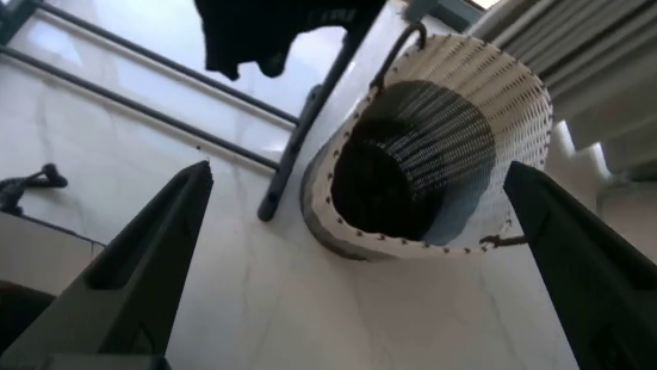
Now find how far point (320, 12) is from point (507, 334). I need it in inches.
approx. 39.0 in
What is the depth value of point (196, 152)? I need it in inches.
approx. 37.0 in
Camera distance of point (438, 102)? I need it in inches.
approx. 35.2 in
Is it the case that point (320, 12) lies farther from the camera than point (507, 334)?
no
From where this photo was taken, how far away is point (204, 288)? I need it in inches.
approx. 34.2 in
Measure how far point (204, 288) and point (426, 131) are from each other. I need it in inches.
approx. 25.5 in
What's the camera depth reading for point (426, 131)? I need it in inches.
approx. 38.4 in
